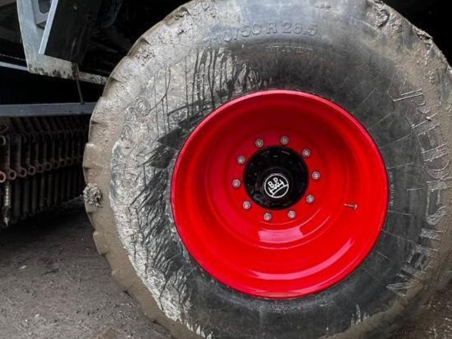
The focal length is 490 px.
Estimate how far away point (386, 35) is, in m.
1.533
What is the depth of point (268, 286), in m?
1.682
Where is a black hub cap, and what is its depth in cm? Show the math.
Location: (276, 178)
Endpoints: (248, 193), (303, 161)
Size in pixels = √((303 - 248)² + (193 - 161)²) = 64 px
Actual size ≈ 24.2 cm
Distance from the camera = focal length × actual size / size in pixels = 490 × 24.2 / 64 = 185.3 cm
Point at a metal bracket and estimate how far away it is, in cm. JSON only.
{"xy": [36, 21], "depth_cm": 164.0}
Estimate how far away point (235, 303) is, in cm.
165.8
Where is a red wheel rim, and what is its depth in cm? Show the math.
Location: (256, 203)
Endpoints: (172, 198), (388, 191)
Size in pixels = √((388 - 172)² + (198 - 191)²) = 216 px
Actual size ≈ 79.2 cm
Distance from the camera = focal length × actual size / size in pixels = 490 × 79.2 / 216 = 179.7 cm
